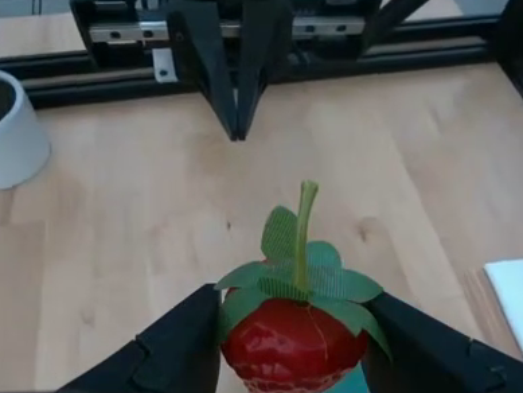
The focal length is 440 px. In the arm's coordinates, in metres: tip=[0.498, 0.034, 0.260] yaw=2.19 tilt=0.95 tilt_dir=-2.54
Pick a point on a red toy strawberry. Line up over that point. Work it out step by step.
Red toy strawberry: pixel (297, 326)
Where the gripper would land: (292, 307)
Error right in the picture ≈ -0.001 m
Error up in the picture ≈ -0.014 m
Picture right, in the arm's axes = (cos(yaw), sin(yaw)) = (cos(2.19), sin(2.19)) = (-0.580, 0.814)
Picture up, in the arm's axes = (-sin(yaw), cos(yaw)) = (-0.814, -0.580)
Move = error right · picture right + error up · picture up = -0.001 · (-0.580, 0.814) + (-0.014) · (-0.814, -0.580) = (0.012, 0.007) m
Goal = tip + move = (0.498, 0.034) + (0.012, 0.007) = (0.510, 0.041) m
Distance to move = √(0.012² + 0.007²) = 0.014 m
Already lined up (within 0.02 m)? 0.014 < 0.02, so yes
